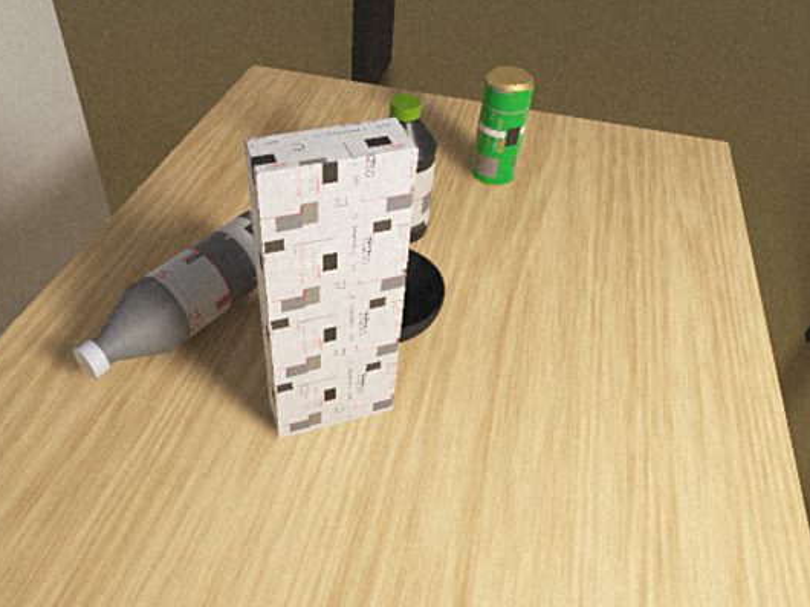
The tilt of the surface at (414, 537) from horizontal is 0°.
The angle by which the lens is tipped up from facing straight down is 44°.
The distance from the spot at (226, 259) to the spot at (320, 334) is 17.0 cm.
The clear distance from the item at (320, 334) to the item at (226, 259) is 8.9 cm.
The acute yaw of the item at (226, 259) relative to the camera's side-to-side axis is 54°.
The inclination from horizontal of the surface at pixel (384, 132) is 0°.
